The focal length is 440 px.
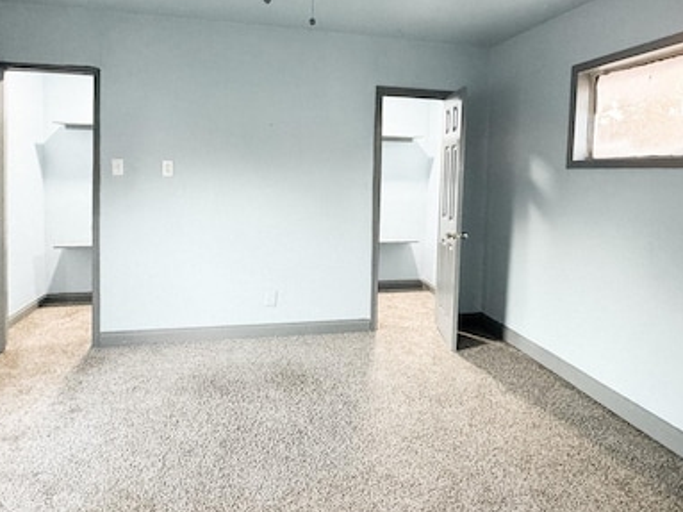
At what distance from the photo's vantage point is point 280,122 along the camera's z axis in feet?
11.1

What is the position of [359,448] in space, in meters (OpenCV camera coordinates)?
(0.09, 0.90, 2.31)

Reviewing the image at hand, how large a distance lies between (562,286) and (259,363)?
7.09 ft

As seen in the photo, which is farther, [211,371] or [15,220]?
[15,220]

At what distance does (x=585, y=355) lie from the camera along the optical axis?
9.52 feet

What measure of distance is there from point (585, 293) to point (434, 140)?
2582mm

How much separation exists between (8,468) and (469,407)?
2291 millimetres

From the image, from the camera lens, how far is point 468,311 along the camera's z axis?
4082mm

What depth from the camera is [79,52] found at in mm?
2986

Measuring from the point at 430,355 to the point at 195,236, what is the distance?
2.00m

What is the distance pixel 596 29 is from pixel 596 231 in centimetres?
125

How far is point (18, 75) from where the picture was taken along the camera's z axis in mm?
3589

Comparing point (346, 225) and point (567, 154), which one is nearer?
point (567, 154)

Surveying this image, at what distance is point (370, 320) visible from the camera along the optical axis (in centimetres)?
383

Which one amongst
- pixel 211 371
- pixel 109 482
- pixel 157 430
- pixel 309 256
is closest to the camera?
pixel 109 482

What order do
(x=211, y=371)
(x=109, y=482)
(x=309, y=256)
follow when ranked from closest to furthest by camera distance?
(x=109, y=482) < (x=211, y=371) < (x=309, y=256)

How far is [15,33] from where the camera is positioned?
2875 mm

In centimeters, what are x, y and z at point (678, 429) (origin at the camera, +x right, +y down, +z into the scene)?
(168, 83, 233)

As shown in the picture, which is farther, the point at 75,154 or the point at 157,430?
the point at 75,154

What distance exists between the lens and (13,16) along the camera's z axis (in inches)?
112

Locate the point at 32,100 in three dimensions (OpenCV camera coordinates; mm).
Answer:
(-2737, -1406, 3756)

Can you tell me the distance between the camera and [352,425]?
2504mm

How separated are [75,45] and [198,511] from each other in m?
3.03
